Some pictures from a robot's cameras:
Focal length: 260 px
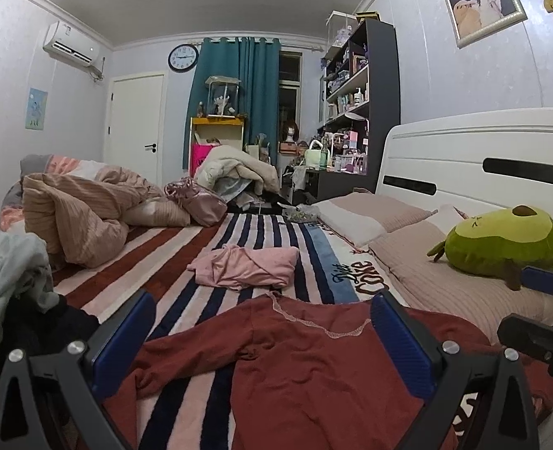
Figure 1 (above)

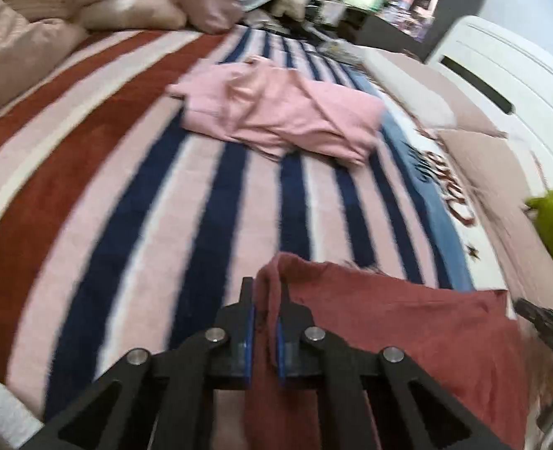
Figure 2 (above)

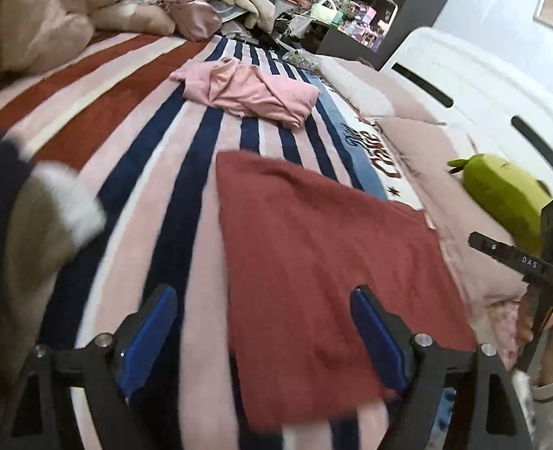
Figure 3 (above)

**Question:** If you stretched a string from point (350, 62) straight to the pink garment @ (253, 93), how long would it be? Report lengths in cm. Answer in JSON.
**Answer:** {"answer_cm": 101.5}

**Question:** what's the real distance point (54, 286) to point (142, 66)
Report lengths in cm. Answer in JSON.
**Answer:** {"answer_cm": 50.6}

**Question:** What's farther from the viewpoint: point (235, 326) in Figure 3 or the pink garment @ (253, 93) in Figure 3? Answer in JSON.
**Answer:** {"answer": "pink garment @ (253, 93) in Figure 3"}

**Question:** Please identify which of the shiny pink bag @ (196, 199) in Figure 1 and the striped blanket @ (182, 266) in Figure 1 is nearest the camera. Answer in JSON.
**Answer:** {"answer": "striped blanket"}

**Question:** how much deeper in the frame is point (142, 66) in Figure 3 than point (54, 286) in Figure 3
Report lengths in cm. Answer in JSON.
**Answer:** {"answer_cm": 29.3}

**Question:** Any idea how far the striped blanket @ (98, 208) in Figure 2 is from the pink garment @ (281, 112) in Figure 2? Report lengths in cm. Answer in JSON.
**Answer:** {"answer_cm": 22.0}

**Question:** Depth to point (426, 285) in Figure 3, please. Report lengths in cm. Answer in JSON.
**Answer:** {"answer_cm": 28.4}

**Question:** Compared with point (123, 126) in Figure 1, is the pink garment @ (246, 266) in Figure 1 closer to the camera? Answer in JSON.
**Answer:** {"answer": true}

